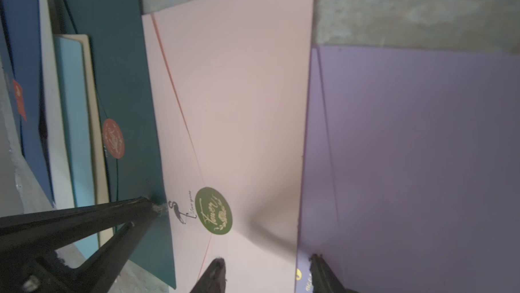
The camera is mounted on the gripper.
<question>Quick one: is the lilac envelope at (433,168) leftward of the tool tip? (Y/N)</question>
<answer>N</answer>
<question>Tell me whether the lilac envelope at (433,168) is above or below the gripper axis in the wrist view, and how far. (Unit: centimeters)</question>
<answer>5 cm up</answer>
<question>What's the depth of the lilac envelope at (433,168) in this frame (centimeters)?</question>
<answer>7 cm</answer>
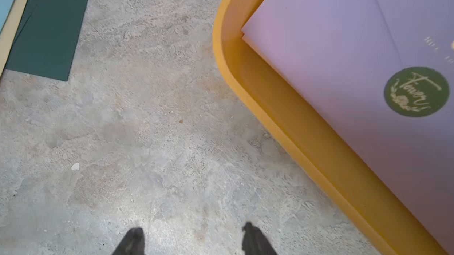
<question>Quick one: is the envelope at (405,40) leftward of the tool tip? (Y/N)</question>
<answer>N</answer>
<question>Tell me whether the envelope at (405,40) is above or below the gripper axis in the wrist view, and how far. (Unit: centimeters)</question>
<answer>5 cm up</answer>
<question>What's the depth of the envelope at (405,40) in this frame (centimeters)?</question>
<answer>14 cm</answer>
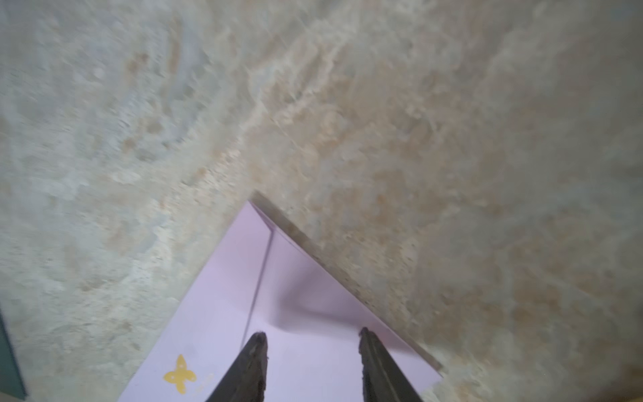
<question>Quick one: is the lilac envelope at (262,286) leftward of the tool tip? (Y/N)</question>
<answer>Y</answer>
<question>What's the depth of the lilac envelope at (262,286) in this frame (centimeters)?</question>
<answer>11 cm</answer>
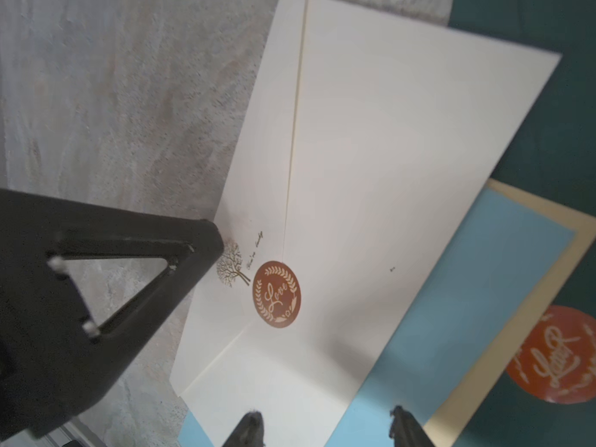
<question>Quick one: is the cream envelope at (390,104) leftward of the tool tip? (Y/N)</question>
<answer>N</answer>
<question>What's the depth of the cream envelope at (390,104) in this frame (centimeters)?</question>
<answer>12 cm</answer>
